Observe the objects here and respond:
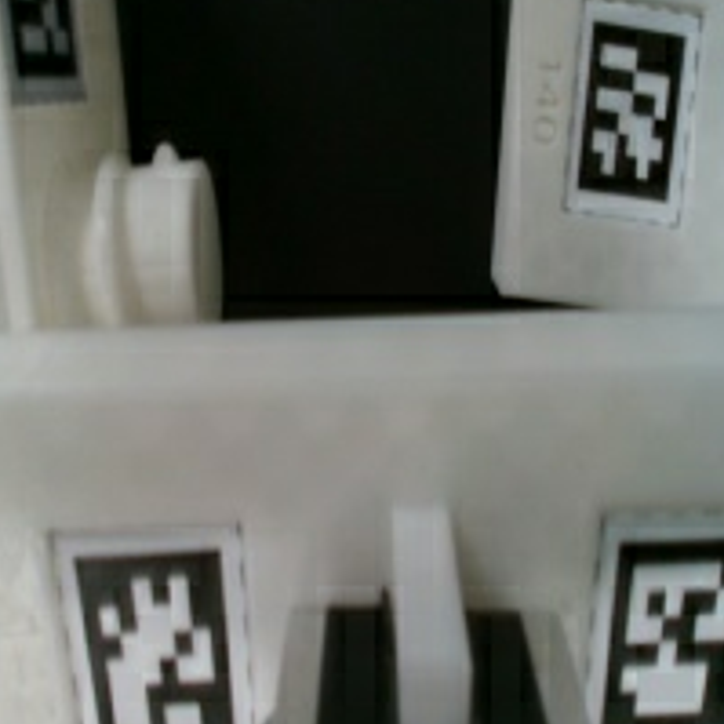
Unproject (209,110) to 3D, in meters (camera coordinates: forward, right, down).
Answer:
(0.136, -0.036, -0.033)

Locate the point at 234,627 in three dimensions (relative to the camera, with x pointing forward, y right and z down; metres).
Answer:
(0.077, -0.017, 0.020)

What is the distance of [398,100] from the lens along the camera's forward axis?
5.31 inches

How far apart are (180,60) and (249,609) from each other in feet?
0.281

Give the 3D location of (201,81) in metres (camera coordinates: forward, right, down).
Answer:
(0.135, -0.037, -0.037)

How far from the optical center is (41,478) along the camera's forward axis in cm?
7.3

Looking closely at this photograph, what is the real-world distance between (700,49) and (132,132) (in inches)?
4.97

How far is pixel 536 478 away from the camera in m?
0.072

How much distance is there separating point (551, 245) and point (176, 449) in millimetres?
86

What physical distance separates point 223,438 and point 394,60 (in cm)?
8.1

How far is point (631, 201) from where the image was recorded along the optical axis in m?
0.123

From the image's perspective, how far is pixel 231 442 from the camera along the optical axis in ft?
0.235

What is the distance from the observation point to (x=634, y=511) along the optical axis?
73 millimetres

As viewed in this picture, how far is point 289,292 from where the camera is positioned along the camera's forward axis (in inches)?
5.60

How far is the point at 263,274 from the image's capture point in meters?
0.142

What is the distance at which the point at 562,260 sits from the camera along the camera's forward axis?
0.412 ft

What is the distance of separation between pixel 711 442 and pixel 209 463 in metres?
0.062

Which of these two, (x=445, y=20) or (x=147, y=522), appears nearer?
(x=147, y=522)

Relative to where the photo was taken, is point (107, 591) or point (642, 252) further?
point (642, 252)

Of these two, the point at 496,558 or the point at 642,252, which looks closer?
the point at 496,558
